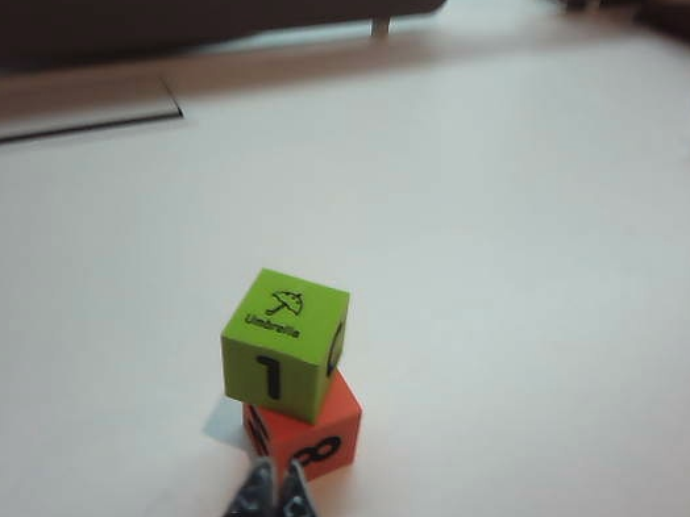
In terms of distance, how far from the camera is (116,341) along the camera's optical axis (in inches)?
15.85

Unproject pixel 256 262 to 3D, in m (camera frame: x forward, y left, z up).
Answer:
(0.474, 0.071, -0.003)

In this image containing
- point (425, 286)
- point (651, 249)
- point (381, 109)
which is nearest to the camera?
point (425, 286)

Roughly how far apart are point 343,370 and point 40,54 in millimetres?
503

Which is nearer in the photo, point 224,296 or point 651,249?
point 224,296

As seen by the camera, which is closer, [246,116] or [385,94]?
[246,116]

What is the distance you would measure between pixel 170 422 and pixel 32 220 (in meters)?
0.232

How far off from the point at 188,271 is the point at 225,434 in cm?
14.6

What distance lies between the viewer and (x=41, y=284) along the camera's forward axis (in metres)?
0.433

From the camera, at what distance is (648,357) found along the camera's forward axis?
1.446 ft

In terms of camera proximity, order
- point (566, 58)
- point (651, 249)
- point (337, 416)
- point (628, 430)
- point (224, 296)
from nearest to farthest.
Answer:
1. point (337, 416)
2. point (628, 430)
3. point (224, 296)
4. point (651, 249)
5. point (566, 58)

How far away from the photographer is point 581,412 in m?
0.398

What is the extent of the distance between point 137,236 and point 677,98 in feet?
2.274

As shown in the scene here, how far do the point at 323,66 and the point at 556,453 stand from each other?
0.545m

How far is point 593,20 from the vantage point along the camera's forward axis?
38.31 inches

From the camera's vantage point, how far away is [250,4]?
710 millimetres

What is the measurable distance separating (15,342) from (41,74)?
1.289 ft

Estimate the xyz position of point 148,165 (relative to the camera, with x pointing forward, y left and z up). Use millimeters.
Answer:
(556, 184, 87)

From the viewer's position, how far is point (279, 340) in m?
0.285

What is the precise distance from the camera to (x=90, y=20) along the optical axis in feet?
2.099

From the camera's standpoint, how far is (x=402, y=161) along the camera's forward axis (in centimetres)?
60.5

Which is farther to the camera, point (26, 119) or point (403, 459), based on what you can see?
point (26, 119)

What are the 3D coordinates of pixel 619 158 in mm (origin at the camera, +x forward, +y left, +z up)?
(650, -296, 108)
